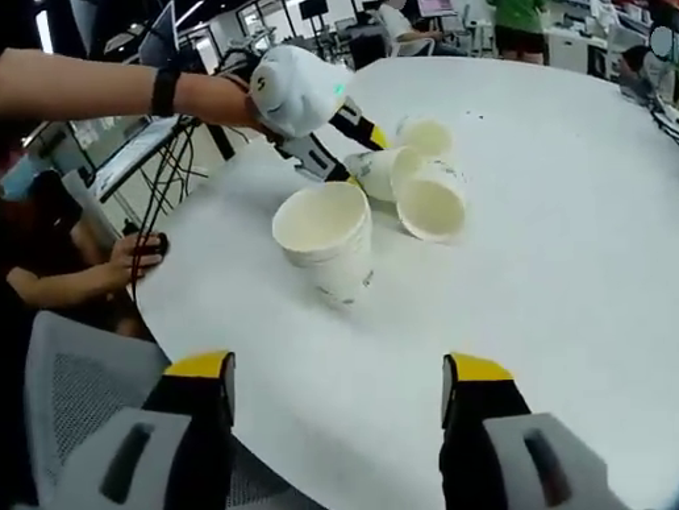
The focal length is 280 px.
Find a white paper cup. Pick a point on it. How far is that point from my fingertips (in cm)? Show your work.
Where the fingertips would meet: pixel (360, 336), depth ≈ 12.8 cm
White paper cup: pixel (340, 240), depth ≈ 18.2 cm
Ahead = object depth − fingertip depth = 18.2 − 12.8 = 5.4 cm
Right of the fingertips ≈ -0.9 cm
Down from the fingertips ≈ -4.4 cm
Total distance = √(ahead² + right² + down²) = √(5.4² + (-0.9)² + (-4.4)²) = 7.0 cm
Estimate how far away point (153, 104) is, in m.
0.228
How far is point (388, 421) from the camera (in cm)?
16.8
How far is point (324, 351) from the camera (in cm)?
22.7
